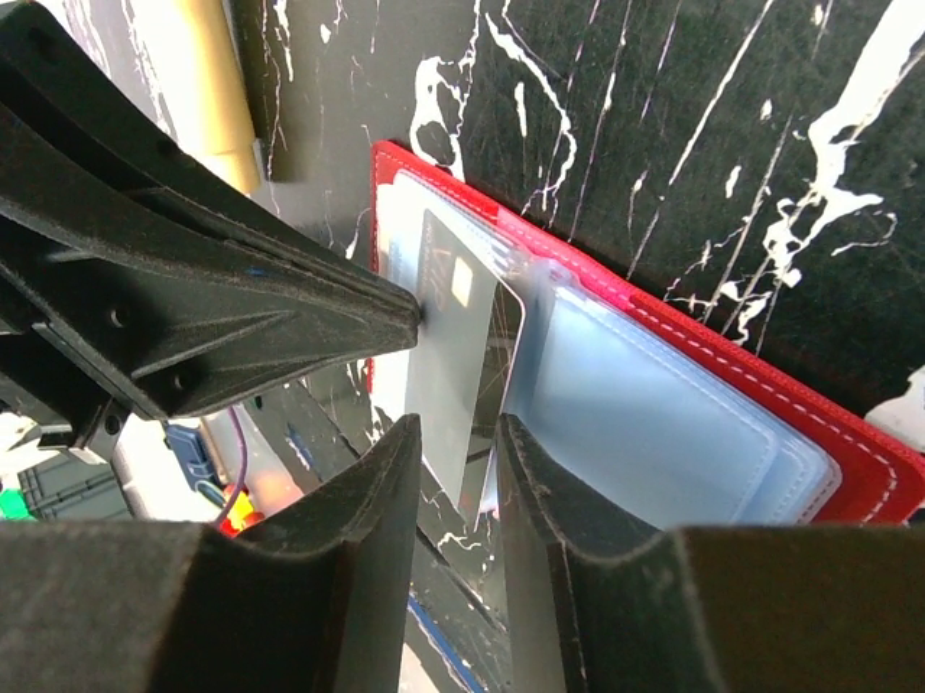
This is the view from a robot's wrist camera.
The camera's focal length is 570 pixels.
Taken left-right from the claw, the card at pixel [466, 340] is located 0.2 centimetres right.
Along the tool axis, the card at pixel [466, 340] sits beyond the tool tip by 2.3 centimetres.
